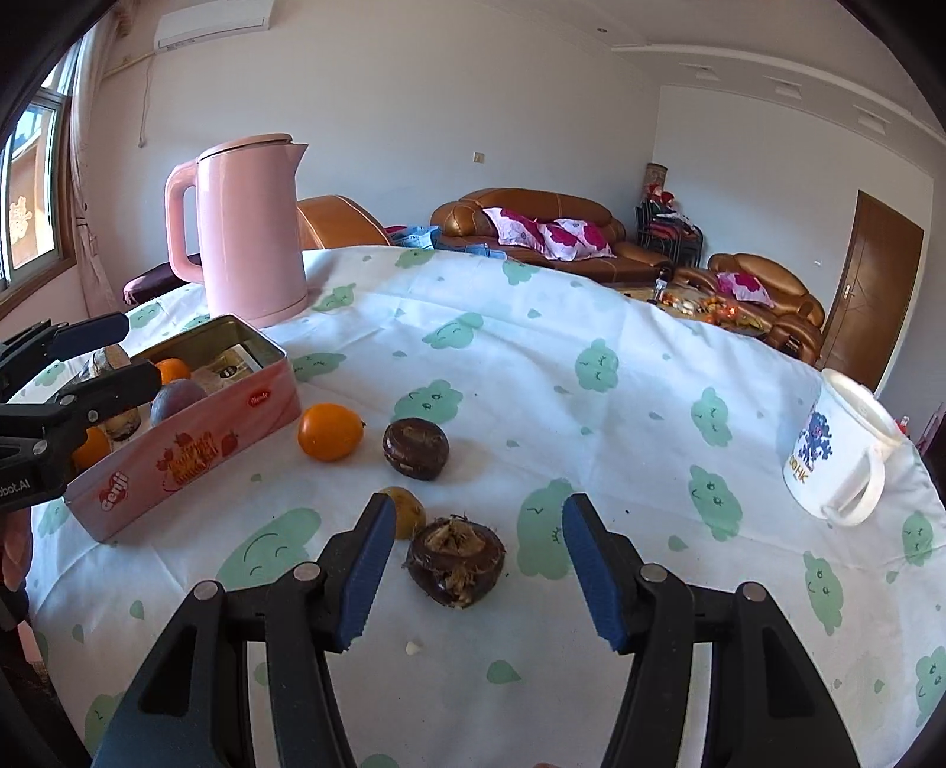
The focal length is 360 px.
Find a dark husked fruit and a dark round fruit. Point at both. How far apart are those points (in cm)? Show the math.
Dark husked fruit: at (454, 562), depth ~ 14.0 cm
Dark round fruit: at (415, 447), depth ~ 20.1 cm
Gap across the image ~ 4.8 cm
Depth gap = 20.1 - 14.0 = 6.1 cm
Total distance = sqrt(gap across the image**2 + depth gap**2) = sqrt(4.8**2 + 6.1**2) = 7.8 cm
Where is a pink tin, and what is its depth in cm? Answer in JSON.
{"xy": [195, 436], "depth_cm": 17.5}
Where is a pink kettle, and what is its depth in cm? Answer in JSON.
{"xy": [248, 230], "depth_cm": 30.5}
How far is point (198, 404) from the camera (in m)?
0.172
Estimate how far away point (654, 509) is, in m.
0.197
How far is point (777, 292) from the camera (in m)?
2.359
